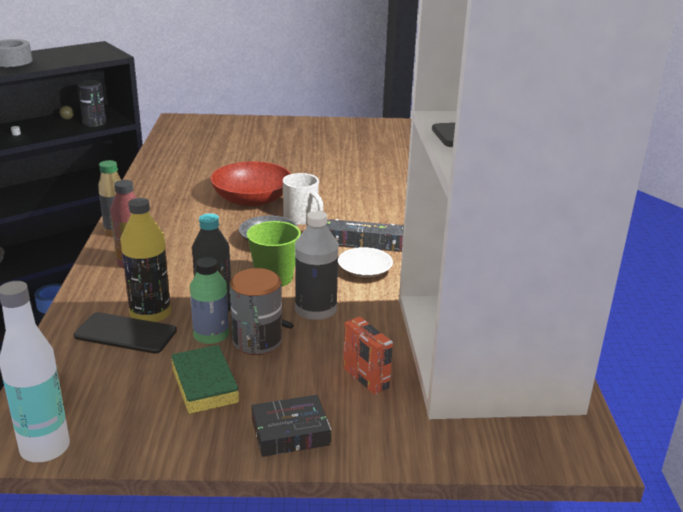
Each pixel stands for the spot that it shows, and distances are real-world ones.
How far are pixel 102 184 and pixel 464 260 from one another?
2.537ft

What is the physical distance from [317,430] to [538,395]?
299 millimetres

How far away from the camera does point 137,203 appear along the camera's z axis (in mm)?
1176

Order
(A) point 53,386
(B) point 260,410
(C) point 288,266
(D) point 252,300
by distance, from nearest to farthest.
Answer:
(A) point 53,386 → (B) point 260,410 → (D) point 252,300 → (C) point 288,266

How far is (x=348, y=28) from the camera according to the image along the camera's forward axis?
412.0 cm

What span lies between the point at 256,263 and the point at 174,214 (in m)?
0.326

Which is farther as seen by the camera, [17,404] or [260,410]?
[260,410]

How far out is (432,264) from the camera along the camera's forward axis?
127.8 centimetres

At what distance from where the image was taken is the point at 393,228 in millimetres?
1475

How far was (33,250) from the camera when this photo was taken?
2.484 meters

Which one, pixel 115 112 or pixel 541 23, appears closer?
pixel 541 23

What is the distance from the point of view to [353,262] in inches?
55.97

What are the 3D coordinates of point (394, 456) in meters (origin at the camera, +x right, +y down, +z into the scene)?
(0.067, 0.252, 1.002)

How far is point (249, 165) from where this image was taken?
1704 mm

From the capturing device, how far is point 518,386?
41.34 inches

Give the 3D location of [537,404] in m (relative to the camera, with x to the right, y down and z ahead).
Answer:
(0.261, 0.197, 1.067)

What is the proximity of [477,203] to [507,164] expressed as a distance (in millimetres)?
56
